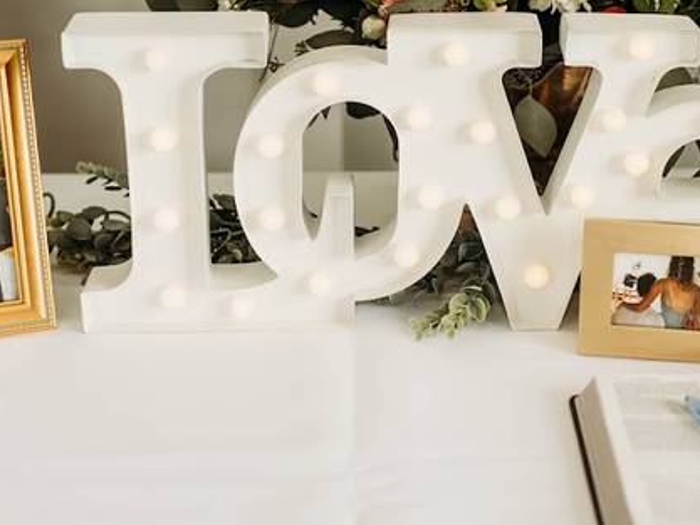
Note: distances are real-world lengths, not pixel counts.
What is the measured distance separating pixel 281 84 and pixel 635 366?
0.39 metres

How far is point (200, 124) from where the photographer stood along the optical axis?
3.74 ft

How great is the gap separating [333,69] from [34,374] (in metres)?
0.36

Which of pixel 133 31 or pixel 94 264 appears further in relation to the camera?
pixel 94 264

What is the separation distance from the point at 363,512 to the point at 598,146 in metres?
0.41

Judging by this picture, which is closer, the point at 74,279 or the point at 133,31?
the point at 133,31

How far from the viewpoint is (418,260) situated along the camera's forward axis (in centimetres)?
118

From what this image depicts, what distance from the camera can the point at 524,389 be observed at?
107cm

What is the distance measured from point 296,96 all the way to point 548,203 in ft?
0.80

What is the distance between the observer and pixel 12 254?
1.18 metres

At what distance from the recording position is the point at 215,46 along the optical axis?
1114 mm

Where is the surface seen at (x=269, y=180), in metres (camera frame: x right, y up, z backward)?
(-0.07, 0.07, -1.16)

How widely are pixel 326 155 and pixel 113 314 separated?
26.0 inches

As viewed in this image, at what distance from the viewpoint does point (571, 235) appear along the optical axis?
1155mm

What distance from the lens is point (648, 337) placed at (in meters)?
1.12

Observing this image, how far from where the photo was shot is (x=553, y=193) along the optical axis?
1.15 meters

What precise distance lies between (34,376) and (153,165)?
0.20 m

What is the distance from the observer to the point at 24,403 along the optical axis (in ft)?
3.52

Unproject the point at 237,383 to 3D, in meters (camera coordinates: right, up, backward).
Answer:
(-0.09, -0.10, -1.09)

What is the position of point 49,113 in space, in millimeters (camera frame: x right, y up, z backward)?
(-406, 204, -1796)
